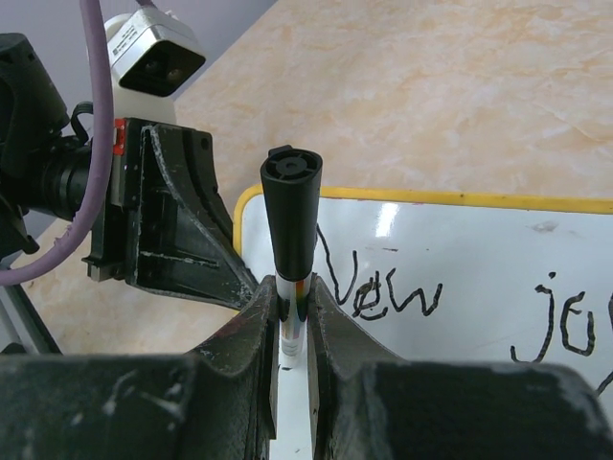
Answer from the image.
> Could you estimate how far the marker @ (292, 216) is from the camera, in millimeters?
about 81 mm
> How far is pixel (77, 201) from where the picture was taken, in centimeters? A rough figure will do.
about 24 cm
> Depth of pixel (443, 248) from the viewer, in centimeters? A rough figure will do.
about 17 cm
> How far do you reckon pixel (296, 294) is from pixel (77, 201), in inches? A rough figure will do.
about 7 in
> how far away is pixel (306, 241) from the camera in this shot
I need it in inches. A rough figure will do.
about 4 in
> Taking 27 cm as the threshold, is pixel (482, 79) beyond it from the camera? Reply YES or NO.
YES
